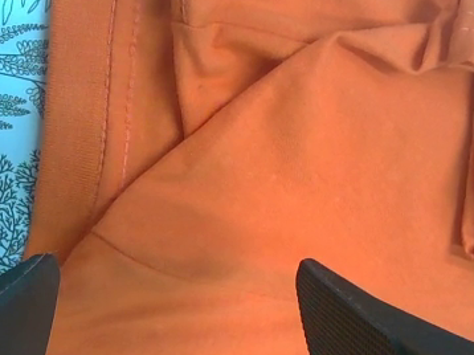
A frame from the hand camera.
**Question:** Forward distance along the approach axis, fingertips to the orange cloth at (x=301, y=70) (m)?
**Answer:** 0.066

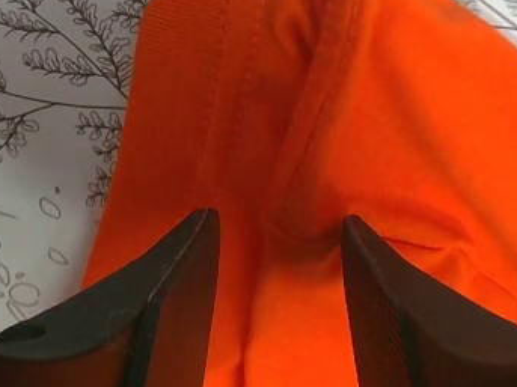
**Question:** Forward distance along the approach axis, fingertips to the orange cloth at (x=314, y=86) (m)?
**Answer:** 0.021

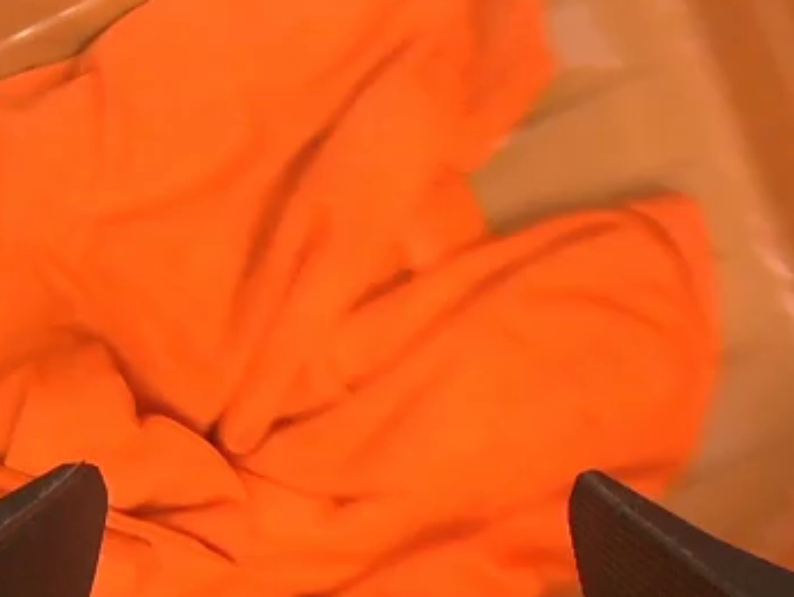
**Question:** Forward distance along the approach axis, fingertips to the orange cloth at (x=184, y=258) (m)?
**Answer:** 0.116

